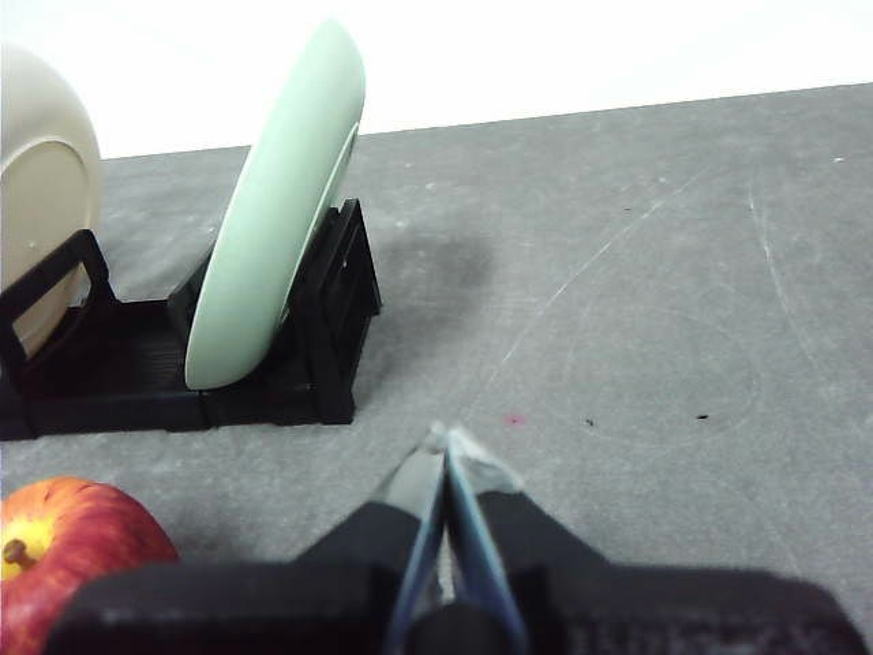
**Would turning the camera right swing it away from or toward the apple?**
away from

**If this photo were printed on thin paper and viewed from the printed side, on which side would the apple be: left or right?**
left

